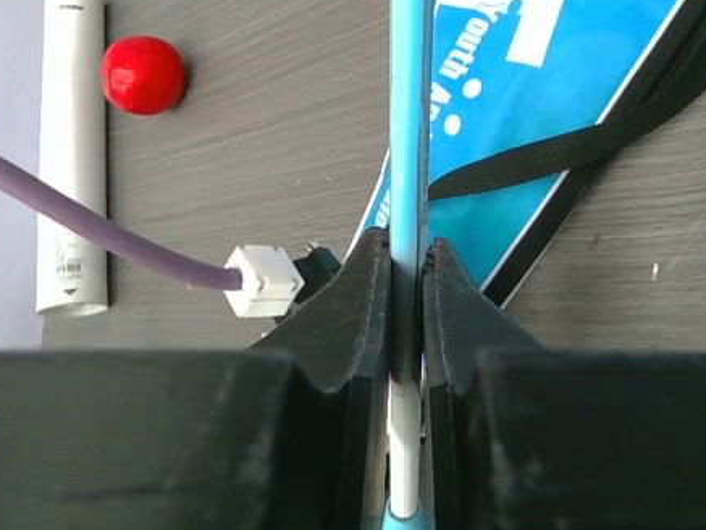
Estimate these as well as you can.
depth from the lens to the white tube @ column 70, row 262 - 0.630 m
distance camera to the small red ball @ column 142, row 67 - 0.588 m
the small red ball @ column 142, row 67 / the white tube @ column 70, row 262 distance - 0.214 m
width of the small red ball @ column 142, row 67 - 0.076 m
